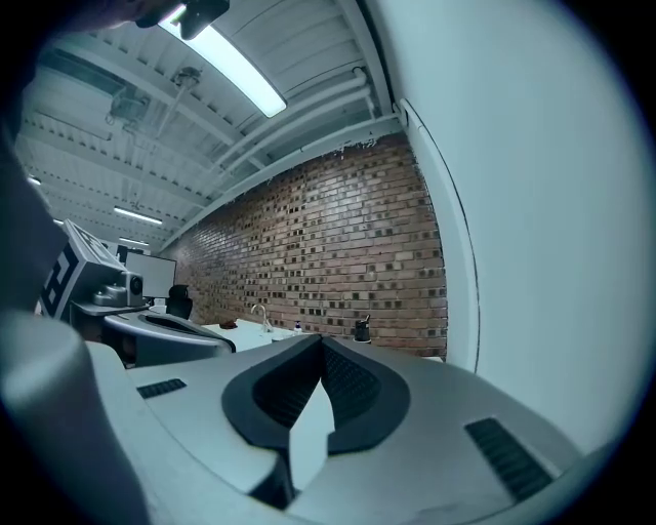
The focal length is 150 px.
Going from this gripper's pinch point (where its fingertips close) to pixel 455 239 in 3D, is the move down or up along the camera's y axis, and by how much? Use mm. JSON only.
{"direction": "up", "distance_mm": 153}

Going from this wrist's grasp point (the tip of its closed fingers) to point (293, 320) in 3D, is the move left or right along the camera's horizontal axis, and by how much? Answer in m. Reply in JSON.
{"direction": "left", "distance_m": 0.256}

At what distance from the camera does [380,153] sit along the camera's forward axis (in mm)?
1117

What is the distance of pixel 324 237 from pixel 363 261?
37.1 centimetres

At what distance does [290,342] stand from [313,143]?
166.8 centimetres

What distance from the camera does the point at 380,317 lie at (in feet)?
3.065

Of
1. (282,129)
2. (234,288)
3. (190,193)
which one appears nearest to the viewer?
(282,129)

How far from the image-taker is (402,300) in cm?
89.4

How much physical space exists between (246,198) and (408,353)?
91.63 inches

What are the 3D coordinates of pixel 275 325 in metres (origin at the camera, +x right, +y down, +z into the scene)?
(-0.450, 0.575, 1.287)

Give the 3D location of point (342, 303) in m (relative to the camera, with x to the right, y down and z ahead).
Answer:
(0.119, 0.294, 1.060)

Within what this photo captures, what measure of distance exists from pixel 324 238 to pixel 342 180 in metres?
0.526

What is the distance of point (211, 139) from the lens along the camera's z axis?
137.3 centimetres

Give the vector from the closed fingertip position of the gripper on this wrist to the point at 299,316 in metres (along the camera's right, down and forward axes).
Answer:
(-0.200, 0.389, 1.084)

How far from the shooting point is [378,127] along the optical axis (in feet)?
3.692

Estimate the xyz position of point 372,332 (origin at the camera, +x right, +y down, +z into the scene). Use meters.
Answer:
(0.305, 0.469, 0.937)

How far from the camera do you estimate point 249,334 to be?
1.140 metres

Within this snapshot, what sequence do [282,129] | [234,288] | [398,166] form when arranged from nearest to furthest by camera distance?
[398,166], [282,129], [234,288]

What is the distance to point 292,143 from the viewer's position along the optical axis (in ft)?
5.401

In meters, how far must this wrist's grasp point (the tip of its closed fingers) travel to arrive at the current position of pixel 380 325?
0.964

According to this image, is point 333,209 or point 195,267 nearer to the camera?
point 333,209

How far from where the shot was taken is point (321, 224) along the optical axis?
49.02 inches

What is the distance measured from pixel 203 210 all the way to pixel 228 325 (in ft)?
8.267

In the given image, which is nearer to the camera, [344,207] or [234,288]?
[344,207]

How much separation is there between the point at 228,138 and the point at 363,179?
1542 mm

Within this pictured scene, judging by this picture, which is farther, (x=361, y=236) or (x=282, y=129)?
(x=282, y=129)

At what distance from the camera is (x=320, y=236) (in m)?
1.230
